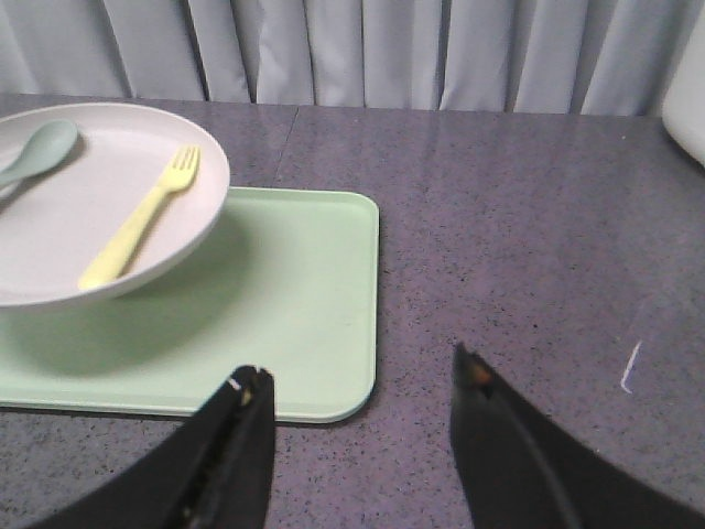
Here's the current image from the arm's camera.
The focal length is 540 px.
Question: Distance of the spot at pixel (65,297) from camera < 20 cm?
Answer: Nope

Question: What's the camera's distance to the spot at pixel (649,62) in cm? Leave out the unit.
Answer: 67.4

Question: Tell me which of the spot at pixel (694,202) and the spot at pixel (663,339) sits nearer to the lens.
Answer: spot at pixel (663,339)

